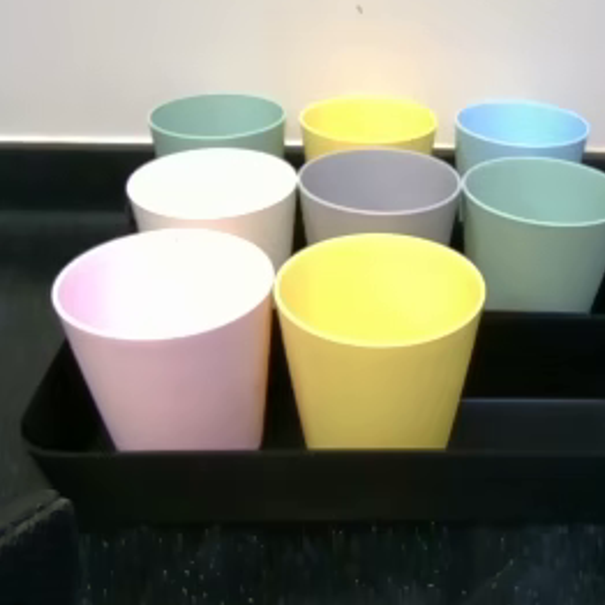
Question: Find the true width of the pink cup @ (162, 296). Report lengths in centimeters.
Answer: Around 6.4 cm, I'd say.

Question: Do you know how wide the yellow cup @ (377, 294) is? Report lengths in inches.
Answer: I'd put it at 2.4 in.

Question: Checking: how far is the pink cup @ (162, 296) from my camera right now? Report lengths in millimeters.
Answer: Its depth is about 287 mm.

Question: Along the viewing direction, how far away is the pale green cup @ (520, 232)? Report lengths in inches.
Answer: The pale green cup @ (520, 232) sits about 12.2 in away.

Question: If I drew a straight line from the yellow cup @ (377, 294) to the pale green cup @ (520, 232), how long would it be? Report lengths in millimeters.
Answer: About 65 mm, straight-line.

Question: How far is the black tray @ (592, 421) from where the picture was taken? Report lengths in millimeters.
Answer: Somewhere near 336 mm.

